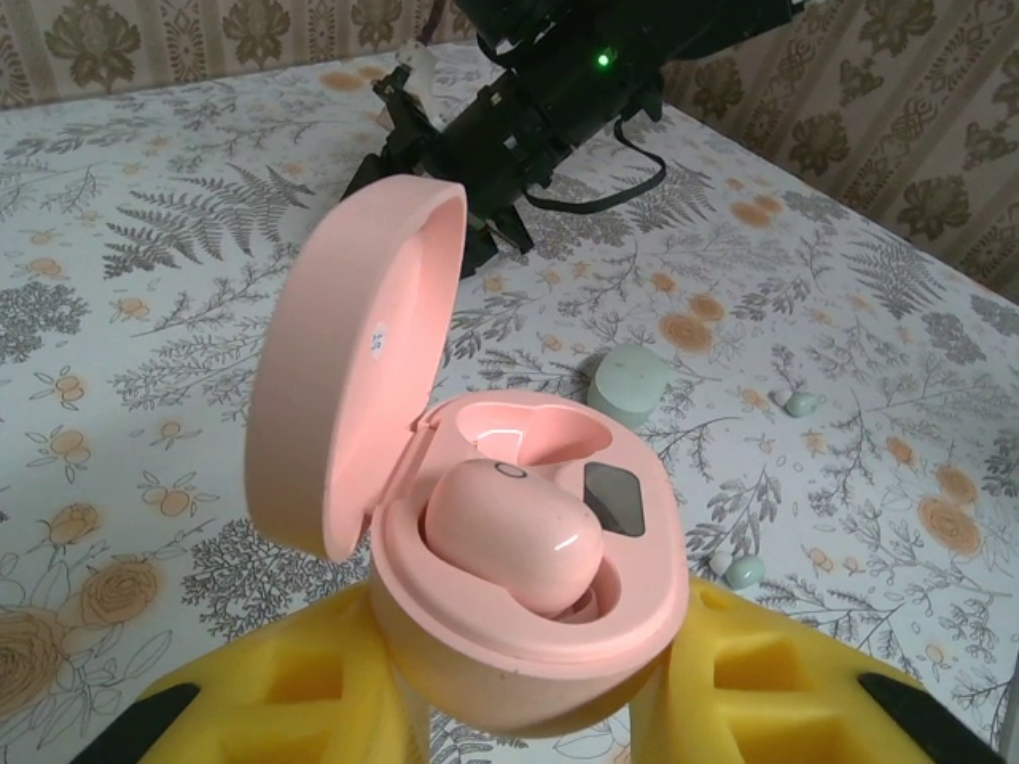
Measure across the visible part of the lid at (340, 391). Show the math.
Actual span ≈ 4.7 cm
Edges: (295, 547), (403, 175)
Span in the image = √((403 - 295)² + (547 - 175)²) = 387 px
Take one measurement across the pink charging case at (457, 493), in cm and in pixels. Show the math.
Actual span ≈ 5.8 cm
Edges: (293, 267), (614, 709)
Span in the image = √((614 - 293)² + (709 - 267)²) = 546 px
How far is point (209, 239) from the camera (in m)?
0.400
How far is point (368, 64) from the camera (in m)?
0.625
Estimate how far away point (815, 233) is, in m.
0.600
